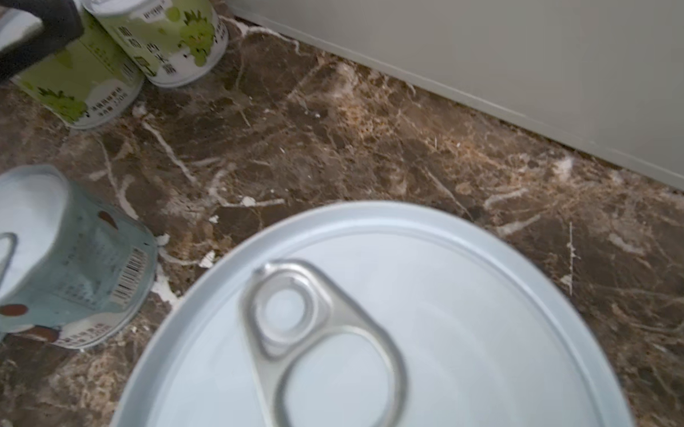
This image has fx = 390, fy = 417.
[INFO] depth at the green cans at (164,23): 10.8 inches
